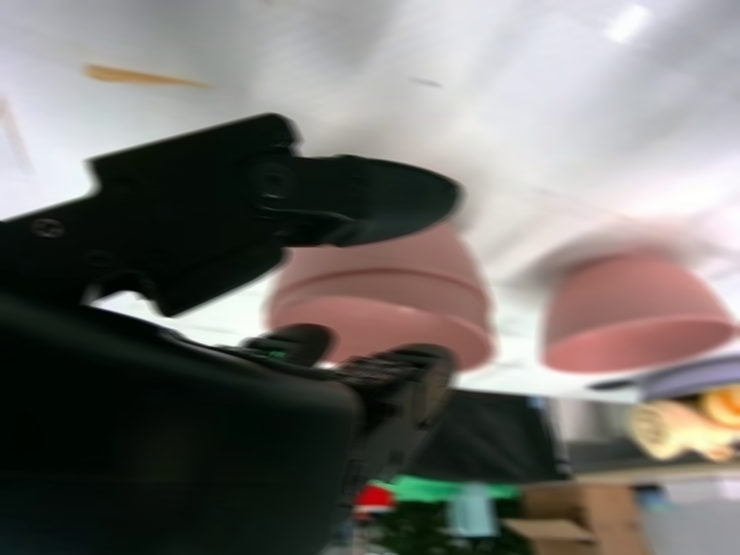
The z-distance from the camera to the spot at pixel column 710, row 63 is 18.2 centimeters.
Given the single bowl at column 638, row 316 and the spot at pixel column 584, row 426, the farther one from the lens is the spot at pixel column 584, row 426.
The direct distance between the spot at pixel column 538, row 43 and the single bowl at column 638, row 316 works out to 17.8 centimeters.
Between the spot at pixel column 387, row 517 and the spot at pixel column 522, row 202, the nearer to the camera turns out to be the spot at pixel column 522, row 202.
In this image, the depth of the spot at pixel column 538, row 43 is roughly 17.1 centimeters.
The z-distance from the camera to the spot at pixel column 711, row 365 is 49.8 centimeters.
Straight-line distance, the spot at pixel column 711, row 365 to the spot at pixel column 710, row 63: 43.5 centimeters.
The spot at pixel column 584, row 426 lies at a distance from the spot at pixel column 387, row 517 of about 197.9 centimeters.
